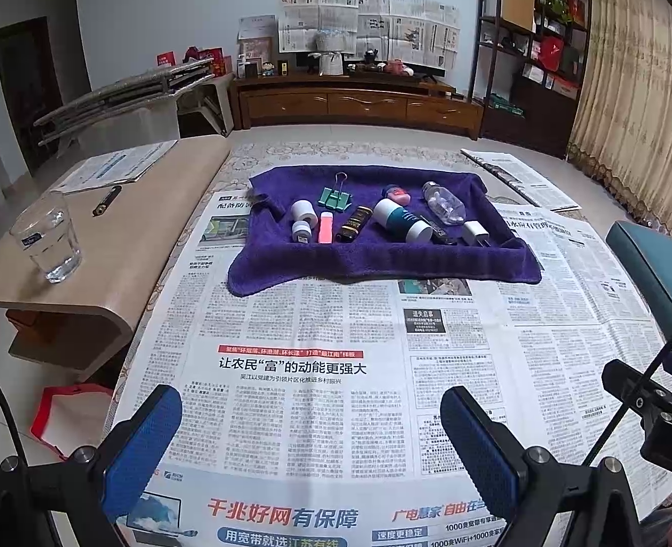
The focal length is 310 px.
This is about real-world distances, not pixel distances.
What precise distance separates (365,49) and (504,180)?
188.4 cm

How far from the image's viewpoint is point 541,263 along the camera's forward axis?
392 mm

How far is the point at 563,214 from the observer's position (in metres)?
0.519

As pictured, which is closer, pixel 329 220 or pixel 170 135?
pixel 329 220

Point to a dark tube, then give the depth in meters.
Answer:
(354, 223), 0.401 meters

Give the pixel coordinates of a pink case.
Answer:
(396,194)

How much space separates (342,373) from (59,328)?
0.510 metres

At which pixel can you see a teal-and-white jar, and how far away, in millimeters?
(399, 219), 377 millimeters

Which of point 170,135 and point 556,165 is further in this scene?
point 556,165

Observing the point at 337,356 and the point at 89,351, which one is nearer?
the point at 337,356

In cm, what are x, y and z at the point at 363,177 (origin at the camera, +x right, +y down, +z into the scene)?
(4.6, -15.7, 48.8)

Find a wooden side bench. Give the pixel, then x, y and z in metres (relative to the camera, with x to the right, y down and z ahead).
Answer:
(124, 252), at (-0.249, -0.030, 0.308)

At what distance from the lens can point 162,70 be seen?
108.0 centimetres

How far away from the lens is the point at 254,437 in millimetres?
216

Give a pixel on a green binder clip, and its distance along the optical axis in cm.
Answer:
[336,197], 44.0 cm

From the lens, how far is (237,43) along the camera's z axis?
1.881 m

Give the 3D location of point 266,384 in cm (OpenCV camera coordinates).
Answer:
(-5.9, 9.5, 25.1)

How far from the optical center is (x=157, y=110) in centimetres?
116.2

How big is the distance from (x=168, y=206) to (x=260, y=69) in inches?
79.73

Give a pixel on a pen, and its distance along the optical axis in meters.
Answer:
(107,200), 0.383 meters

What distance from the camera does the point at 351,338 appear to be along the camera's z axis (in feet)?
0.949

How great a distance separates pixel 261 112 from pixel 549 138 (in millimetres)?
2467

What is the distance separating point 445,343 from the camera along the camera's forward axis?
0.949 ft
